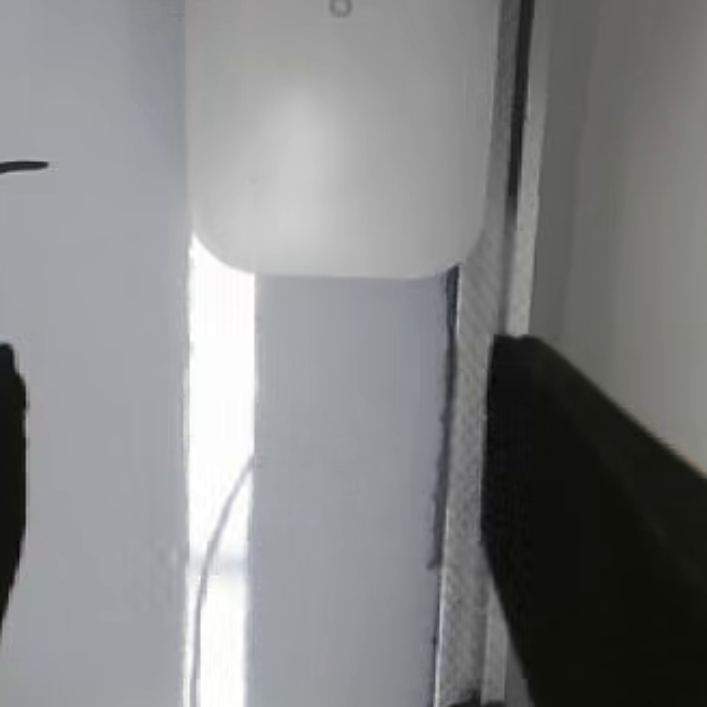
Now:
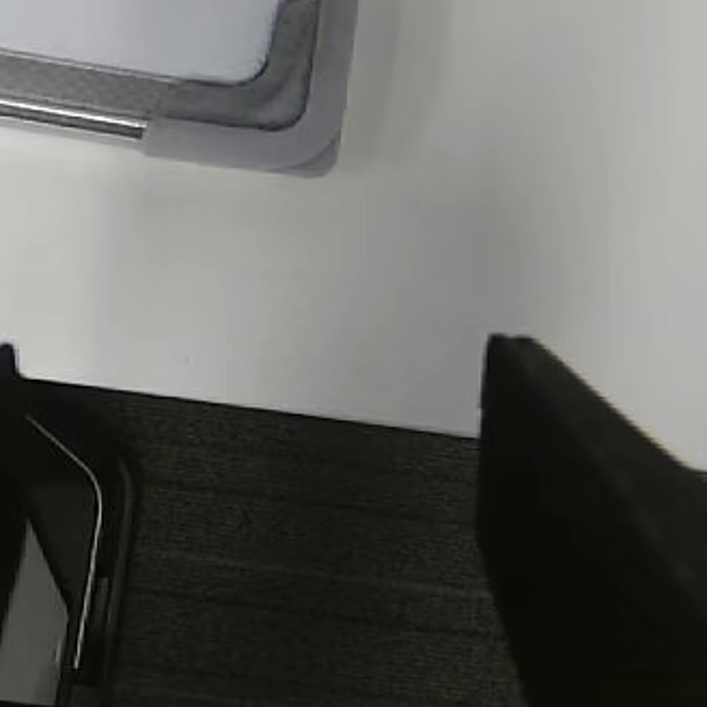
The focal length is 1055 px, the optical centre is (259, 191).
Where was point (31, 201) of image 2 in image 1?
out of view
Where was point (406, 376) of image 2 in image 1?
out of view
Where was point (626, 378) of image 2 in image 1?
out of view
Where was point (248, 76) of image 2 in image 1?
out of view
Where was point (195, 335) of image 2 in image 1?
out of view
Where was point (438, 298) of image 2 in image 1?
out of view
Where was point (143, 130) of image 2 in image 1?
out of view
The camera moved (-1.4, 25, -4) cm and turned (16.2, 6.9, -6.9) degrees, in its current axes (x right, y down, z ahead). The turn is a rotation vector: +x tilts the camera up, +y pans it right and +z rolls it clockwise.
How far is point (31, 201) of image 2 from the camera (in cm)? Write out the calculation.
Match in image 1: out of view, so can't triangulate
Estimated depth ≈ 26.8 cm
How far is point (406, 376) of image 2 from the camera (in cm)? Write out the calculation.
Match in image 1: out of view, so can't triangulate
Estimated depth ≈ 27.0 cm
